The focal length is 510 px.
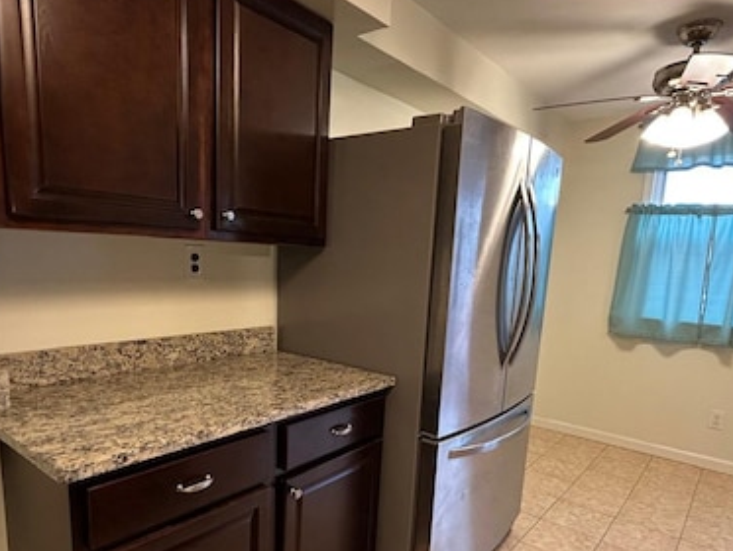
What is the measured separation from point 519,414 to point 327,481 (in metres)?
1.04

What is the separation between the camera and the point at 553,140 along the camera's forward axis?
402 centimetres

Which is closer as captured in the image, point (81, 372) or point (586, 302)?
point (81, 372)

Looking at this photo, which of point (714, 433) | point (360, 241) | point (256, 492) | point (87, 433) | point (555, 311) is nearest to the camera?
point (87, 433)

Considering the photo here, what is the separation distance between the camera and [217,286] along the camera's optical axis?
1.98 m

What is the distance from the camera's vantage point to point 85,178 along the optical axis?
126cm

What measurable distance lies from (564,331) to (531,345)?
198 centimetres

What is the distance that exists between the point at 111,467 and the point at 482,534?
1.64m

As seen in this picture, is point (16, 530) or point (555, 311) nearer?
point (16, 530)

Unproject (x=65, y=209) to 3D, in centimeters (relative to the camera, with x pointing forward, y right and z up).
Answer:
(123, -72, 15)

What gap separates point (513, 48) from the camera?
2817mm

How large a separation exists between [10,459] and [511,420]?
1.82m

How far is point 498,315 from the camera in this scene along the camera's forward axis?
1.94 m

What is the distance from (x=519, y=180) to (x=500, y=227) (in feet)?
0.68

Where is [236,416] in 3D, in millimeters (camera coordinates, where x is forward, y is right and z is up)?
(1296, -344, -379)

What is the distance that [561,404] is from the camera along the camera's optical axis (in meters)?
4.04

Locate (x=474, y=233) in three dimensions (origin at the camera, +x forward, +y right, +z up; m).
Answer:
(1.76, 0.36, 0.13)

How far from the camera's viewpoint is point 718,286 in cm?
339

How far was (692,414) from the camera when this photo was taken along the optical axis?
3474mm

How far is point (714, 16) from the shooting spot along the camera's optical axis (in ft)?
7.82

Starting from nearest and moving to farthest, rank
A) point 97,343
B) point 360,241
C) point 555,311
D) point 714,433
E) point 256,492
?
point 256,492 < point 97,343 < point 360,241 < point 714,433 < point 555,311

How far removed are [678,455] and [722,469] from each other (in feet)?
0.84

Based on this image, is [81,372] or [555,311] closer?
[81,372]
